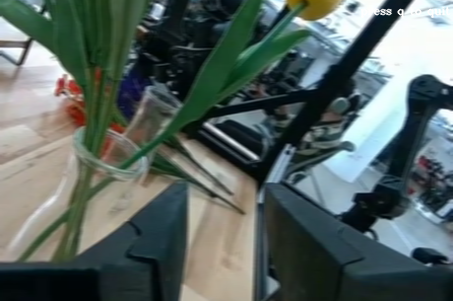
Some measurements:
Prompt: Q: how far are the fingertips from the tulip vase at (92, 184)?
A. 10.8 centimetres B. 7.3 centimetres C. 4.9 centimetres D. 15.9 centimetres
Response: A. 10.8 centimetres

